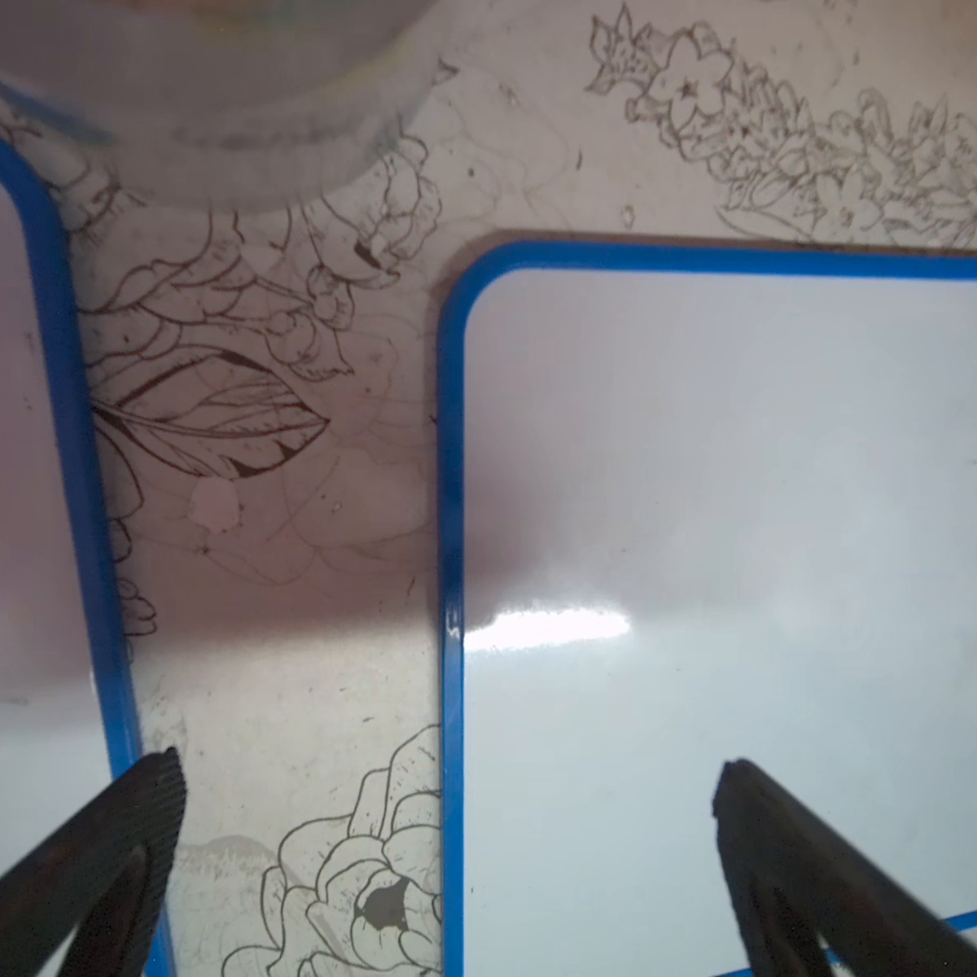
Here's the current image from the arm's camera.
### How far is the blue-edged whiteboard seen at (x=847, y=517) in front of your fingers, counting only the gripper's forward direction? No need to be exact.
The blue-edged whiteboard seen at (x=847, y=517): 8cm.

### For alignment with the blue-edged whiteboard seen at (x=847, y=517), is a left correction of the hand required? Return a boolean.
False

